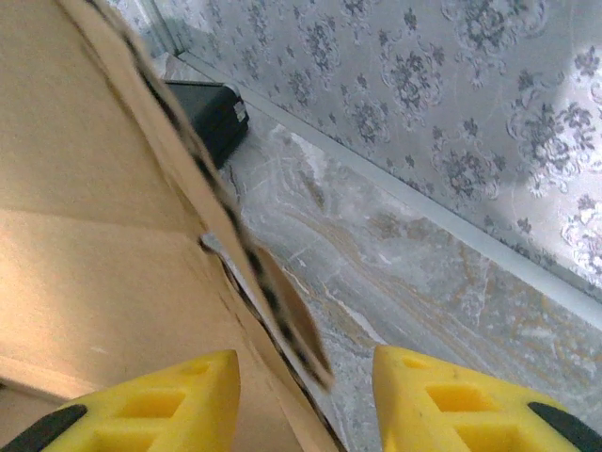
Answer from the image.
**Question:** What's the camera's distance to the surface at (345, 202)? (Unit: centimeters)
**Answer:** 35.6 centimeters

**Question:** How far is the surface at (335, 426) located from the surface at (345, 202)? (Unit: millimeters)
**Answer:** 194 millimeters

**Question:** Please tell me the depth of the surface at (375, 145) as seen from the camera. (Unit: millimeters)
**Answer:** 382 millimeters

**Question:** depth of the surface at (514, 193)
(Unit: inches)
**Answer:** 10.7 inches

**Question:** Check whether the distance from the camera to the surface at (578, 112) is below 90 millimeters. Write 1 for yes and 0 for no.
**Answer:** 0

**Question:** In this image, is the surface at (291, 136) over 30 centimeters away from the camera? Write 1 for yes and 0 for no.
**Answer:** 1

